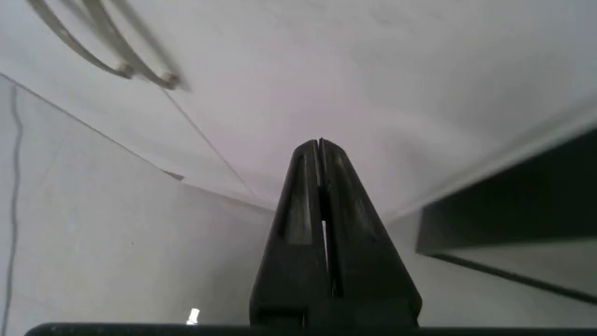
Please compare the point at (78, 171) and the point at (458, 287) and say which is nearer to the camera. point at (458, 287)
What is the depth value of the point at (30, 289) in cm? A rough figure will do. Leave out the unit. 93
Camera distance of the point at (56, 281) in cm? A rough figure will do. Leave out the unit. 94
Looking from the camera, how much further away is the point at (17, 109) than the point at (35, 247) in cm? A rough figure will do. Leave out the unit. 16
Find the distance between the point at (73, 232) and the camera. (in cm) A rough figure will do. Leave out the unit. 97
